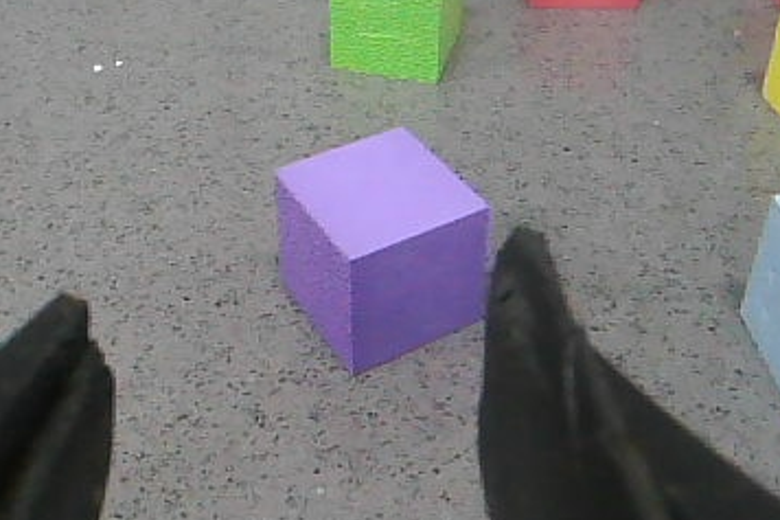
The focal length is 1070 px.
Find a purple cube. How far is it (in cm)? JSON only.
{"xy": [384, 233], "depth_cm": 38.3}
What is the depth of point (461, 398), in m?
0.397
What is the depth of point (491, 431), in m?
0.119
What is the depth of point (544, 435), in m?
0.102
